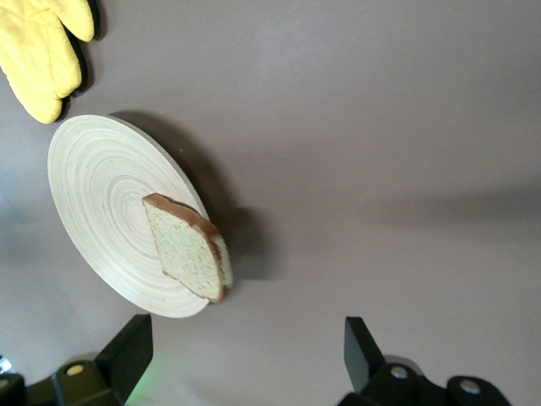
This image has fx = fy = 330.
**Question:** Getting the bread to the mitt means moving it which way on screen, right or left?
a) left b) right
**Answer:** a)

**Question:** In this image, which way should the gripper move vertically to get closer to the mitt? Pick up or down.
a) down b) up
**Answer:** b)

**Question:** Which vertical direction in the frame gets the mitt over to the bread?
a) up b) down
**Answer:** b)

